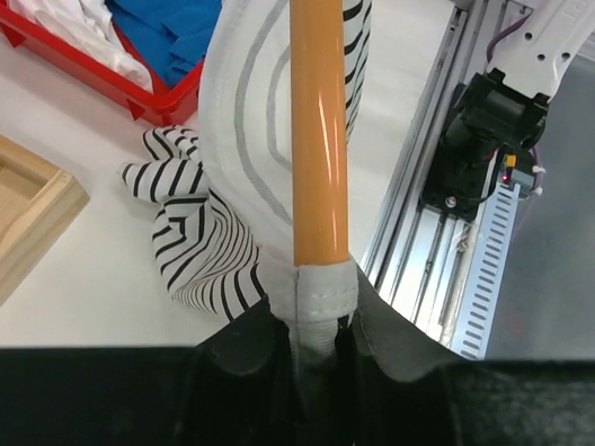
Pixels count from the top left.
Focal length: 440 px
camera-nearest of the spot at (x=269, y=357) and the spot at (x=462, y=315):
the spot at (x=269, y=357)
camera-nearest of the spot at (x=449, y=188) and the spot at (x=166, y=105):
the spot at (x=166, y=105)
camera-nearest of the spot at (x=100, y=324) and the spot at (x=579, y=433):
the spot at (x=579, y=433)
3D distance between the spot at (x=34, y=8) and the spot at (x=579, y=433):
610 millimetres
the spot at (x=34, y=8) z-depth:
491 millimetres
